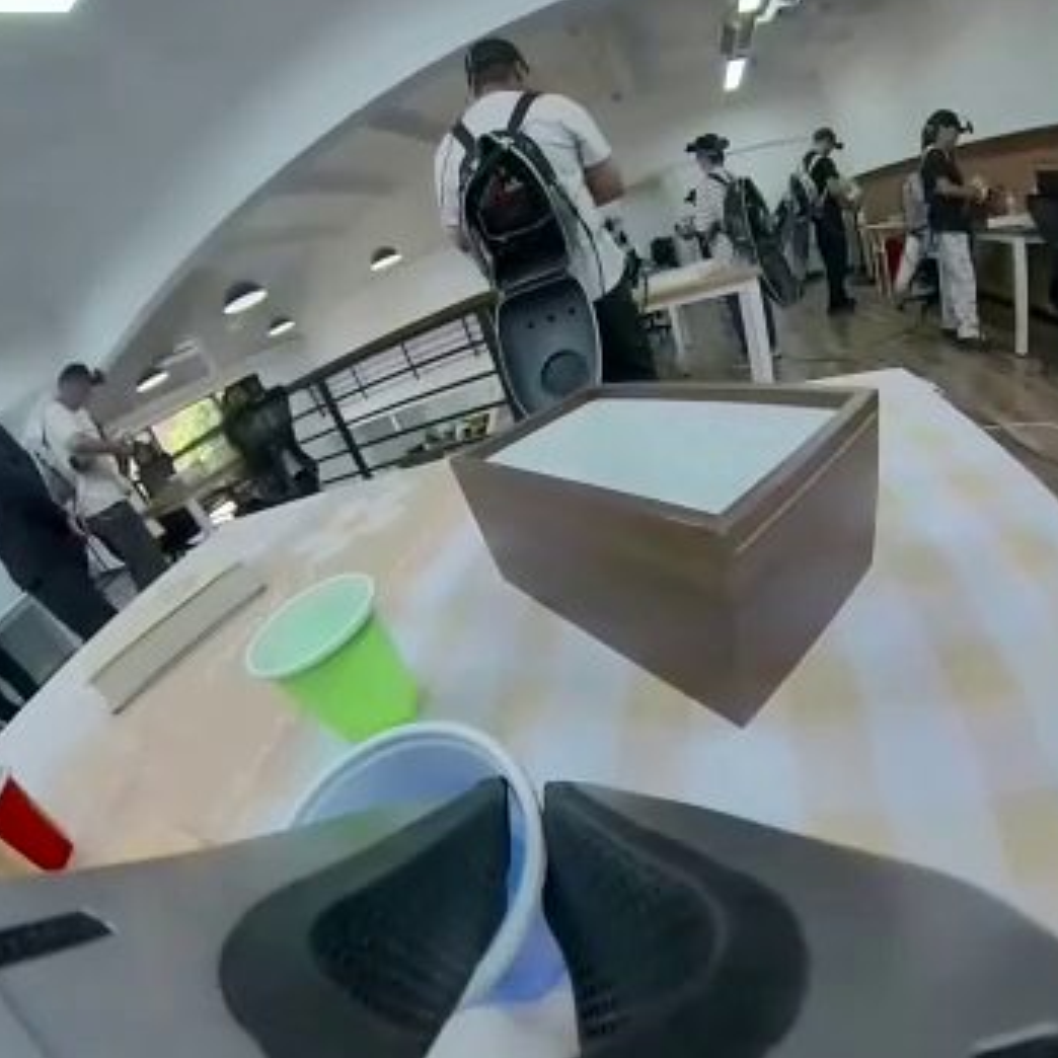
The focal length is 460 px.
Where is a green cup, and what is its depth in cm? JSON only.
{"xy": [342, 691], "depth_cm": 20.7}
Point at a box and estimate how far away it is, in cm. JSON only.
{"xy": [700, 527], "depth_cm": 13.4}
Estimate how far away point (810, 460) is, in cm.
14.6
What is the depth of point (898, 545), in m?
0.212
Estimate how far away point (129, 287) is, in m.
2.678
